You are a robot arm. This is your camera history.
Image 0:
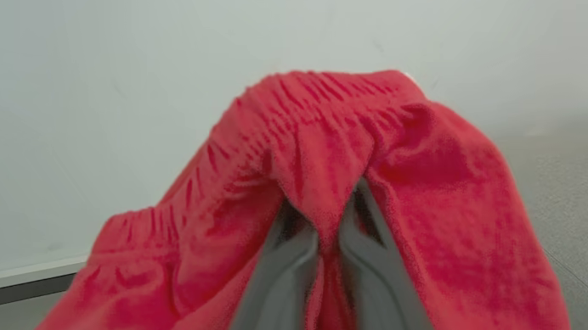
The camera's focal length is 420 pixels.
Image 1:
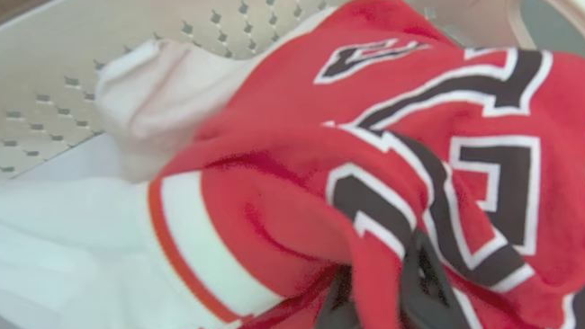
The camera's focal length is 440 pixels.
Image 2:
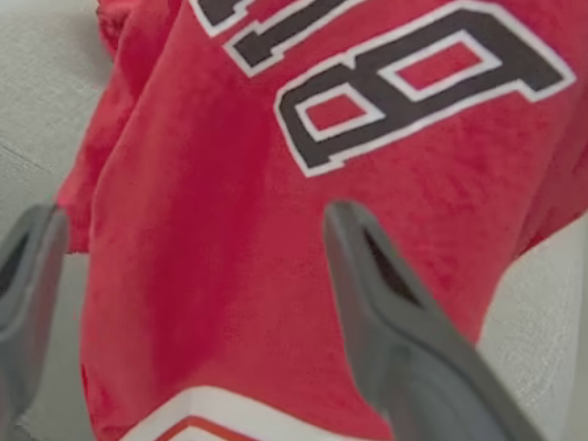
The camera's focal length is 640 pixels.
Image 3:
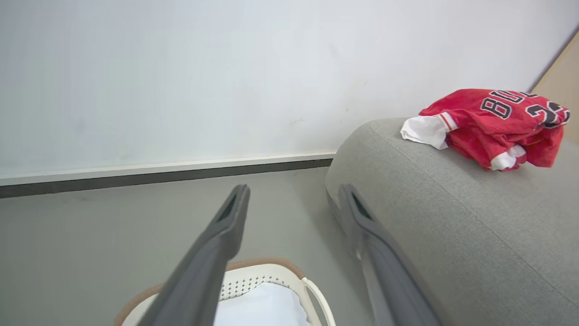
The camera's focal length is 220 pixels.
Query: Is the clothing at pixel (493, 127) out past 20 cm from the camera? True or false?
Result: true
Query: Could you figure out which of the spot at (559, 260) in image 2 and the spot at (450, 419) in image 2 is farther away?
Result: The spot at (559, 260) in image 2 is further away.
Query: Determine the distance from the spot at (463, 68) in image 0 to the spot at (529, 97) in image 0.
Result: Around 26.8 cm.
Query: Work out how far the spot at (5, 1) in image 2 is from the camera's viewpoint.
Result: Roughly 81.3 cm from the viewpoint.
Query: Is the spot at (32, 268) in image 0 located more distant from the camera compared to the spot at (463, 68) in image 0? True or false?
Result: false
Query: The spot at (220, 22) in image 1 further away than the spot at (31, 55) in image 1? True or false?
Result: true
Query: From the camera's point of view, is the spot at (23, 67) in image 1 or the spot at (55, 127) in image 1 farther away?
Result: The more distant is the spot at (55, 127) in image 1.
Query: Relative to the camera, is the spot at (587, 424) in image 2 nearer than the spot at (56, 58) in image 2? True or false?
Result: false
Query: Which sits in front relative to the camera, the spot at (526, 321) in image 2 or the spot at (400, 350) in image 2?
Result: The spot at (400, 350) in image 2 is in front.
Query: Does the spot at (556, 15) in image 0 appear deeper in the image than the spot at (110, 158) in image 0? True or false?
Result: true
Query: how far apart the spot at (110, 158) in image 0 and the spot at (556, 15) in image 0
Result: Close to 95.3 cm.
